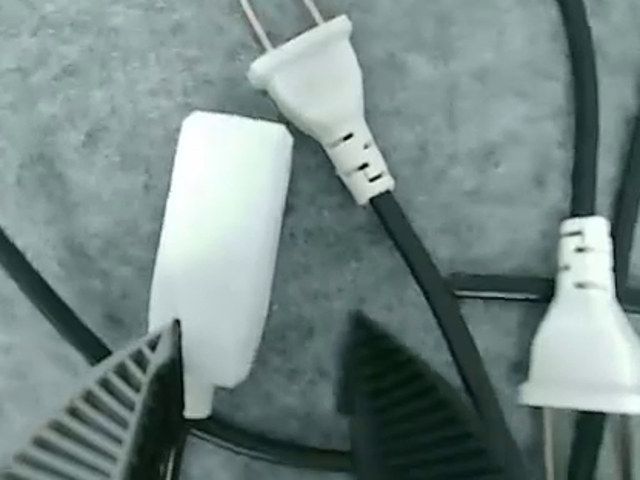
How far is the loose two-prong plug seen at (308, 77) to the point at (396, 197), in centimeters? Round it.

About 3 cm apart.

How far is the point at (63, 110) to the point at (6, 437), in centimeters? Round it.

About 7 cm apart.

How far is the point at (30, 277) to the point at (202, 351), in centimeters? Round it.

About 5 cm apart.

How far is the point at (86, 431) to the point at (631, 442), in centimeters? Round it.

About 12 cm apart.

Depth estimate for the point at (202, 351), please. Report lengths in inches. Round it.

Maybe 5 in.

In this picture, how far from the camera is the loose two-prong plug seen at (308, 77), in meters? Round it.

Close to 0.15 m.

